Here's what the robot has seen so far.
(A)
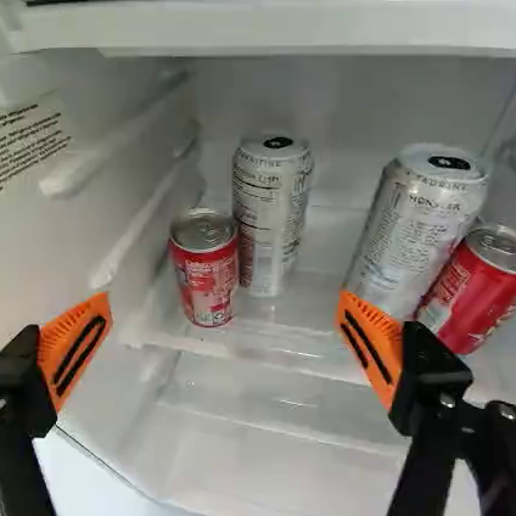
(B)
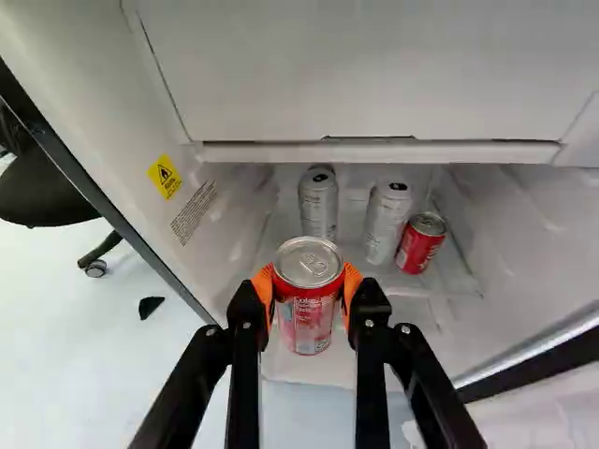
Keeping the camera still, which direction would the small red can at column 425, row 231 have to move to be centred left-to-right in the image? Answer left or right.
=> left
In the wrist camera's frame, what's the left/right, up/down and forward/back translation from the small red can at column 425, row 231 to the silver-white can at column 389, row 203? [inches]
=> 2.4 left, 1.6 up and 0.8 back
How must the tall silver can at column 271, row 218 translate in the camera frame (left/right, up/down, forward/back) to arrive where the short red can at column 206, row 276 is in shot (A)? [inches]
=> 2.1 left, 1.9 down and 0.1 back
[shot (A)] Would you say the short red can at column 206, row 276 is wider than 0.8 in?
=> yes
